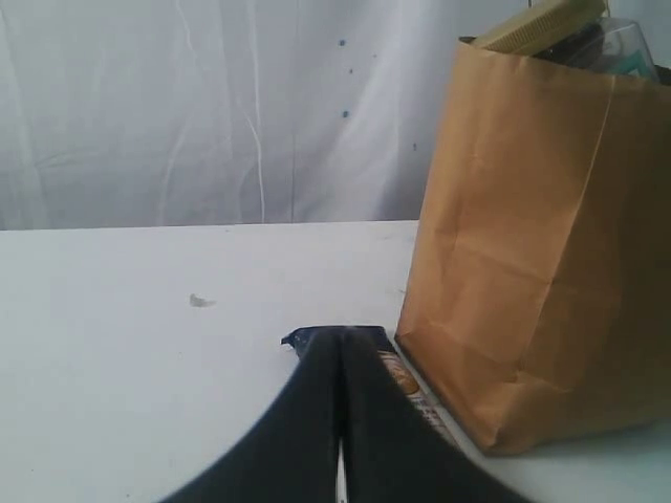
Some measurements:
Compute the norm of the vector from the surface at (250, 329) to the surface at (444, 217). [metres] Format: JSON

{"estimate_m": 0.227}

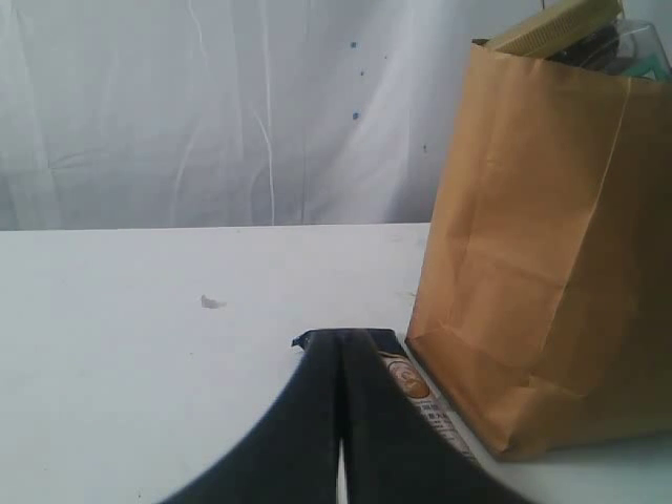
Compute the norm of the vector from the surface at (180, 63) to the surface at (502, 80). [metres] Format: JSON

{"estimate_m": 0.470}

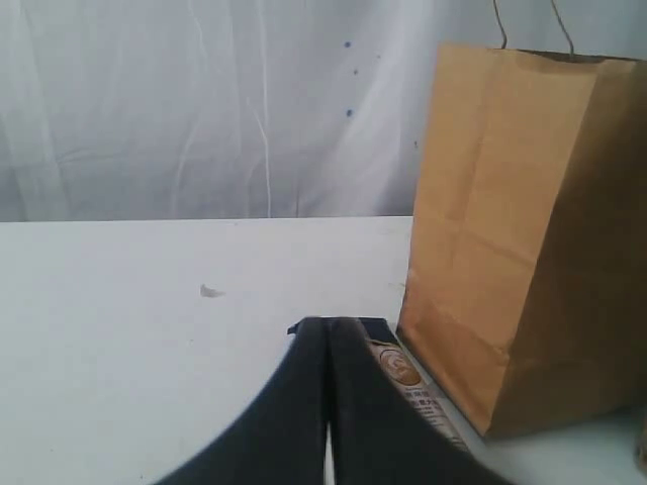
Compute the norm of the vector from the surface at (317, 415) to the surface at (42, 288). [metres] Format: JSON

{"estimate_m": 0.524}

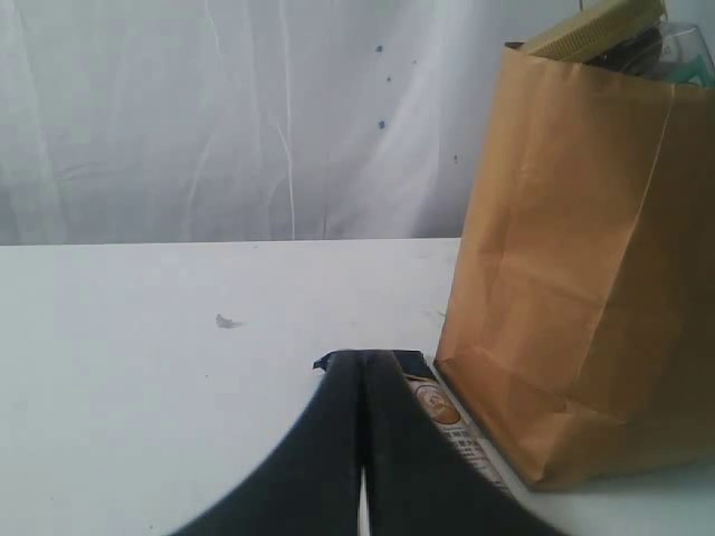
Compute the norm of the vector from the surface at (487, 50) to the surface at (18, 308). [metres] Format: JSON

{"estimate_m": 0.577}

